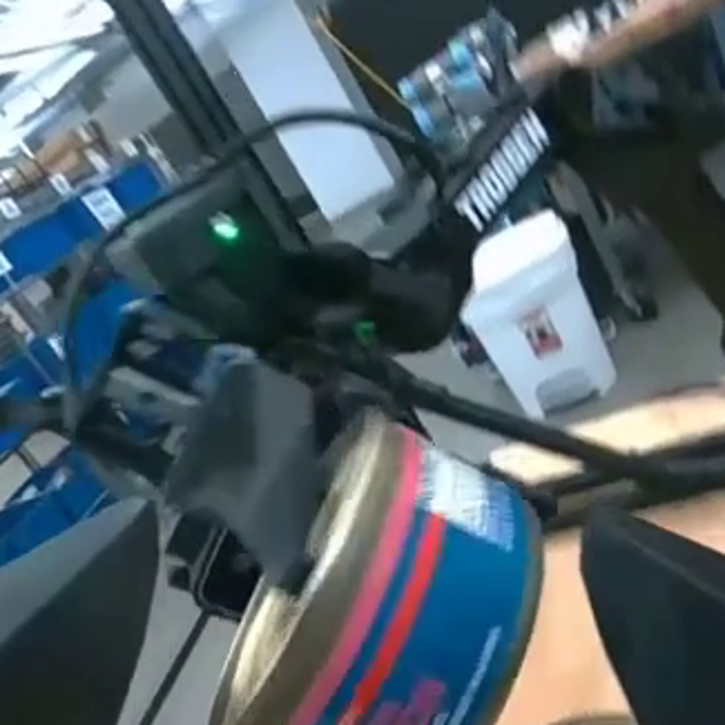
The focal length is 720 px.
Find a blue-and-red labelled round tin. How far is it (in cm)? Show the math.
Location: (364, 710)
Edge pixels: (310, 584), (509, 683)
Span in the image = √((509 − 310)² + (683 − 584)²) = 222 px
True span ≈ 5.0 cm
Distance from the camera = focal length × true span / span in the image = 720 × 5.0 / 222 = 16.2 cm
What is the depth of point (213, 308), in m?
0.317
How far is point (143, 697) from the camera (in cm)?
260.8
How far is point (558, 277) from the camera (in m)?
2.325
